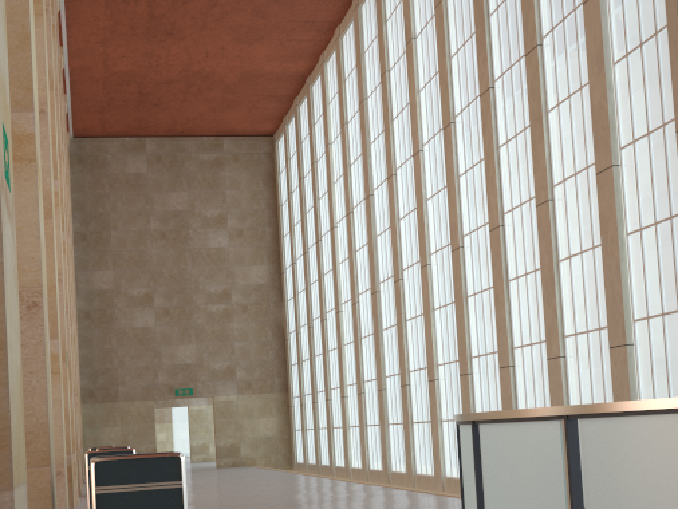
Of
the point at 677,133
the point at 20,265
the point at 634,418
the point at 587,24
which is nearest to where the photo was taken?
the point at 634,418

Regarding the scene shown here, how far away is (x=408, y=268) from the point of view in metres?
38.5

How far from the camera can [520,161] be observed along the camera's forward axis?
28.5m

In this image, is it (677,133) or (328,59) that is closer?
(677,133)

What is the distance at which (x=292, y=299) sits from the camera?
198ft

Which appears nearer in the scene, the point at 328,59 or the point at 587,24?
the point at 587,24

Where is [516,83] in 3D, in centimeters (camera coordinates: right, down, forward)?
(424, -405, 2864)

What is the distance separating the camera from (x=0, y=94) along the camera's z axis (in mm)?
7875

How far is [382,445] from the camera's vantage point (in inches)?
1655

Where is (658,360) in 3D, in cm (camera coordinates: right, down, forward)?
(591, 197, 2172)

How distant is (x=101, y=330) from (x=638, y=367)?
4189 cm

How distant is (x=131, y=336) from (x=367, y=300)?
20.2 metres

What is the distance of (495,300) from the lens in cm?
3000

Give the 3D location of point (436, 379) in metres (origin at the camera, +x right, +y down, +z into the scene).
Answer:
(2.92, 3.76, 35.37)

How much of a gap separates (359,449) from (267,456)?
51.4 ft

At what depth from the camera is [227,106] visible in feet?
189

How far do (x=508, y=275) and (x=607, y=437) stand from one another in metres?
19.7

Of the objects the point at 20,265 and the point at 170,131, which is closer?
the point at 20,265

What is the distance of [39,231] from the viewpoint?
13.9 metres

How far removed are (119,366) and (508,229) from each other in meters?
35.1

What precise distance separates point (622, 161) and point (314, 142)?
3075 centimetres

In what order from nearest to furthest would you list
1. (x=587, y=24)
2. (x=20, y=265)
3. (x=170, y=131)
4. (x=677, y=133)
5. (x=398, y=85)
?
1. (x=20, y=265)
2. (x=677, y=133)
3. (x=587, y=24)
4. (x=398, y=85)
5. (x=170, y=131)

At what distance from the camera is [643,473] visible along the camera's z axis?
9.32 meters
